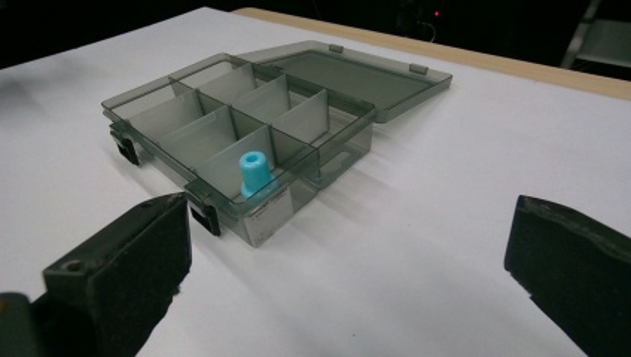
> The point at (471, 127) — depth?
27.8 centimeters, roughly.
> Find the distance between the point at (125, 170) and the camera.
Looks like 27.4 centimeters.
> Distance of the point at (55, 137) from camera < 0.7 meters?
Yes
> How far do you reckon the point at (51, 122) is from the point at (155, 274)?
Roughly 39.0 centimeters.
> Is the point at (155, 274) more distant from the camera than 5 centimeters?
Yes
